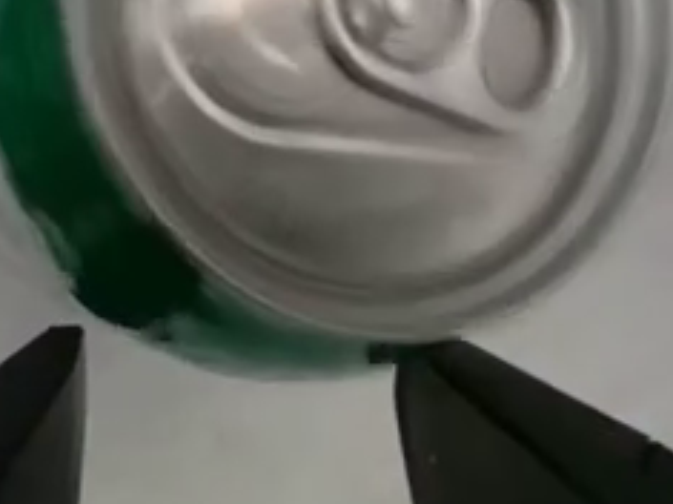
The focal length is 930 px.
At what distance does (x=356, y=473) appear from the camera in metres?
0.211

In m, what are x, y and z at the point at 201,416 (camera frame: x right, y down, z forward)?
(-0.029, 0.034, 0.195)

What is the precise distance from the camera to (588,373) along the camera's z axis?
23.8 cm

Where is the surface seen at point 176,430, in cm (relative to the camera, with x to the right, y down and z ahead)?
(-3.4, 3.7, 19.2)

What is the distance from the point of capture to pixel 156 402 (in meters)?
0.190

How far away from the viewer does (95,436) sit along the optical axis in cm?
18.5

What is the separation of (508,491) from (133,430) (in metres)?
0.120

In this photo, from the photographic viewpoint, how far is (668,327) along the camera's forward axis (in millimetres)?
248

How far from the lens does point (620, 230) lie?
24.0 cm

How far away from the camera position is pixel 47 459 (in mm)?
81

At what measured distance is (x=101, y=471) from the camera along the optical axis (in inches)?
7.31

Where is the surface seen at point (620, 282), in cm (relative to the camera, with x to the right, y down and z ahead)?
(6.6, 0.7, 24.1)

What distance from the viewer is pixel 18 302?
0.177 meters
